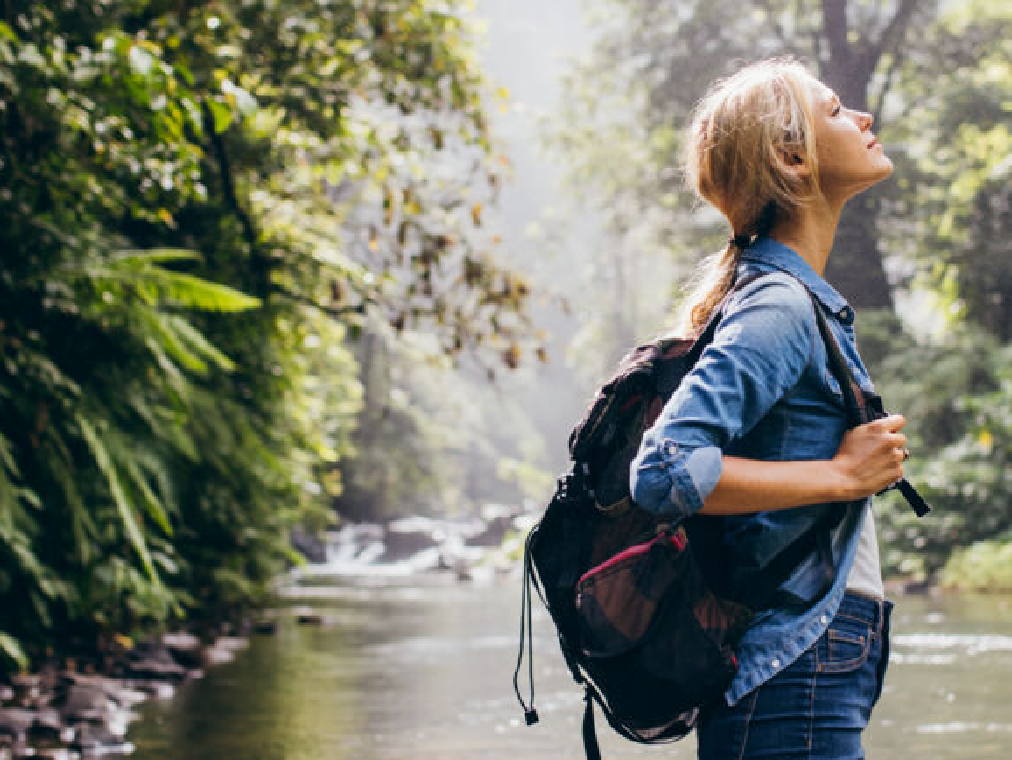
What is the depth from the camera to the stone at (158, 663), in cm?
715.6
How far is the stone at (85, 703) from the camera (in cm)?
570.7
